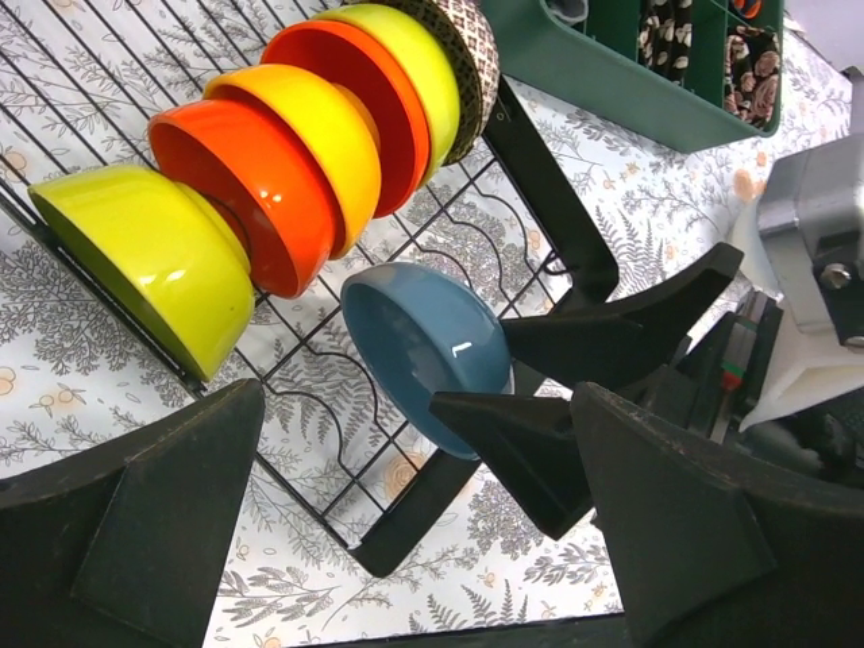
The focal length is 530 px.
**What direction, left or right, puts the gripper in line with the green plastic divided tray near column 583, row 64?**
Right

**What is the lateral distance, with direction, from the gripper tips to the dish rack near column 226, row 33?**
126mm left

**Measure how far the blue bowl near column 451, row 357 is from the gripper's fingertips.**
84mm

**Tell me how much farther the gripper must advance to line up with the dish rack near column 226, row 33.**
279mm

